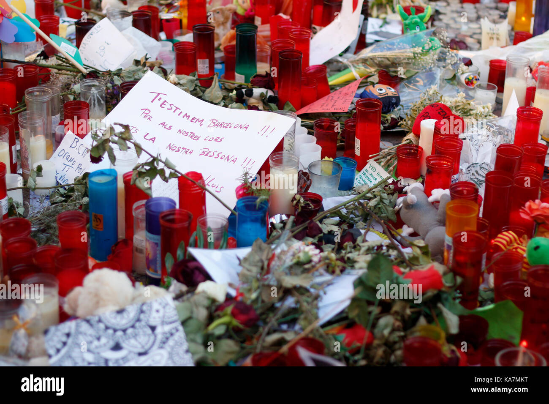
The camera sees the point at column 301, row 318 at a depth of 122 centimeters.
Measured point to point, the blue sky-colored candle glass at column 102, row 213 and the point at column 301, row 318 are 42 centimeters apart.
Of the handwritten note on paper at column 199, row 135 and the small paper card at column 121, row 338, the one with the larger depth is the handwritten note on paper.
